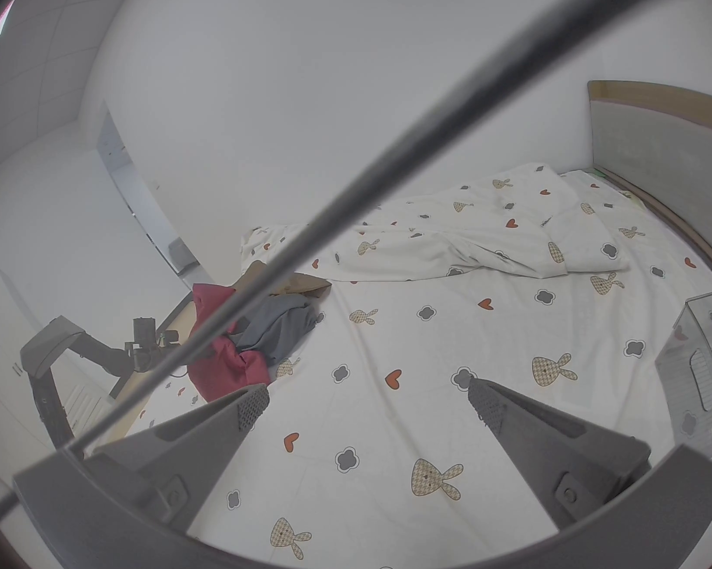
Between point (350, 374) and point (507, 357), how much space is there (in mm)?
332

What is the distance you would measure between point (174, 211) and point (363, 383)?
2.099 m

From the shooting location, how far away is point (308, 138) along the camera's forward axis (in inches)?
38.48

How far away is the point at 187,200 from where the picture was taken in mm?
1460

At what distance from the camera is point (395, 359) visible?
1.568ft

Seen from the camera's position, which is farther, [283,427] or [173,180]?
[173,180]

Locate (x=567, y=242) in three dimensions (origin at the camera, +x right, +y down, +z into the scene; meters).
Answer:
(0.511, -0.098, 0.405)

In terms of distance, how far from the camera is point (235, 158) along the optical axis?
1142mm

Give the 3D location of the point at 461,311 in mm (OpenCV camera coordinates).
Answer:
(247, 65, 495)

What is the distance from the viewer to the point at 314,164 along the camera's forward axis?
3.485 ft

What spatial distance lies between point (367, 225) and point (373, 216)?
0.074 m

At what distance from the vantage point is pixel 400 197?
1.051 meters

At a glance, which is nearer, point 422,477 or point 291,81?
point 422,477

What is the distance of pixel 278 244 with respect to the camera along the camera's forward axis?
1.134m

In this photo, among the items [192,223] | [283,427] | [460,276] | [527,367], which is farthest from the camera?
[192,223]

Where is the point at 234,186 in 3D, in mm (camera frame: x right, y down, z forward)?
(-785, -616, 1276)

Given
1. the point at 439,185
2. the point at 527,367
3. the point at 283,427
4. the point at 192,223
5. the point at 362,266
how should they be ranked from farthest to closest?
the point at 192,223 > the point at 439,185 > the point at 362,266 > the point at 283,427 > the point at 527,367

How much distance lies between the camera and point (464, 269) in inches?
22.83

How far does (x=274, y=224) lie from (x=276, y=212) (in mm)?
90

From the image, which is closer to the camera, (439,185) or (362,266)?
(362,266)

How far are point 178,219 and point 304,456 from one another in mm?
2100

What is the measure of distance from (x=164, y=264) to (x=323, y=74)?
315.7 centimetres

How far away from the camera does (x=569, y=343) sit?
0.311 m
